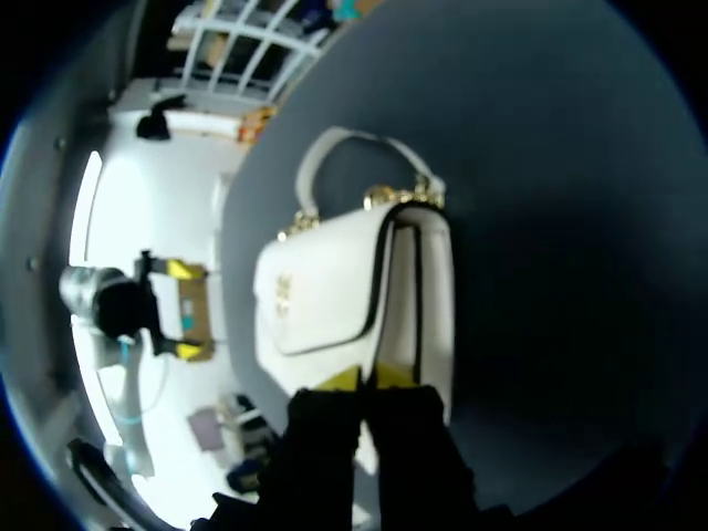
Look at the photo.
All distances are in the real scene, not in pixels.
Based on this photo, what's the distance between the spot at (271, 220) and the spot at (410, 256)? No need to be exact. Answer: I'd say 11 inches.
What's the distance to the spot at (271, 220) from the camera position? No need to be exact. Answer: Depth: 13 inches.
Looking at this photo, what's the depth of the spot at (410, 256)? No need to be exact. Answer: Maybe 5 inches.
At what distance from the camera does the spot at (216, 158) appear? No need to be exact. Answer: It's about 88 inches away.
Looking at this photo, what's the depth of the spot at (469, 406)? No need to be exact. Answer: Close to 5 inches.
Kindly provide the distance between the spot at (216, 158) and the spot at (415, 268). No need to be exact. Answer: roughly 125 inches
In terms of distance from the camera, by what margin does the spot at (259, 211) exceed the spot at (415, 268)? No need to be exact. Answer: Depth difference is 11 inches.
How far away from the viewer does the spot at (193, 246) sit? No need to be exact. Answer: About 82 inches from the camera.
